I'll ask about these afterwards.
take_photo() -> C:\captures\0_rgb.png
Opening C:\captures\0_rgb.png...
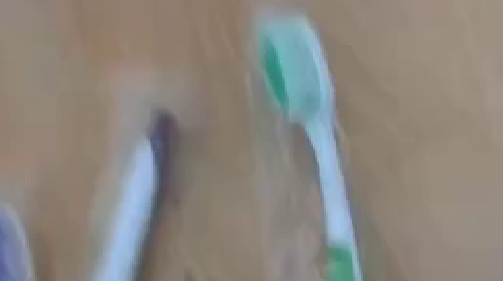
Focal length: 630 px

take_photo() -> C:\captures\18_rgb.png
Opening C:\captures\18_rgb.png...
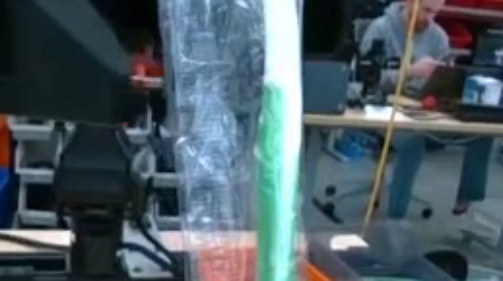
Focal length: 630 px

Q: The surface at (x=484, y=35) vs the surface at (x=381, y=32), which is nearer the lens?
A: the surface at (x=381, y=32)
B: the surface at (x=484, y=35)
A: A
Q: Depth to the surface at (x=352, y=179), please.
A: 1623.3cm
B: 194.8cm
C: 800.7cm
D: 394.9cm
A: D
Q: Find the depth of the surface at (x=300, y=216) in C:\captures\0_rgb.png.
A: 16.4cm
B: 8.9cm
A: A
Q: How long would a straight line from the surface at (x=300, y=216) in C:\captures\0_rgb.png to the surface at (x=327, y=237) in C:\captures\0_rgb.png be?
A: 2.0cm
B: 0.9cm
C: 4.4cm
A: B
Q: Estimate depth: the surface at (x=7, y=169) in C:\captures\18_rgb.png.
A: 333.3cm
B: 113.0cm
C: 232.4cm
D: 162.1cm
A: C
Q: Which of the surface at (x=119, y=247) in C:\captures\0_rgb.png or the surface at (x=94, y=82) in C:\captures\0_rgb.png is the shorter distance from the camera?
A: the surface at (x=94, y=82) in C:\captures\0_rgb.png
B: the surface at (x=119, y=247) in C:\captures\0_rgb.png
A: B
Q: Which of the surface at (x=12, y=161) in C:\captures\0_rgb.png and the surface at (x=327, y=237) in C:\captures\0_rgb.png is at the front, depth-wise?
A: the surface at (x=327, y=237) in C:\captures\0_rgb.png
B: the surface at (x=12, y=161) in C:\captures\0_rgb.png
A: A
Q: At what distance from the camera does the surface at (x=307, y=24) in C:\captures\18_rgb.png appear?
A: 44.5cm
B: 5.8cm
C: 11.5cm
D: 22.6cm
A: D
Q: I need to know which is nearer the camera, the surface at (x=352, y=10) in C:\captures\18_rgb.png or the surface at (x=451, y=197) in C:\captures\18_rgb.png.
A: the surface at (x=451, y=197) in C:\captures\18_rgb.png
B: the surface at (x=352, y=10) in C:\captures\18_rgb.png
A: B
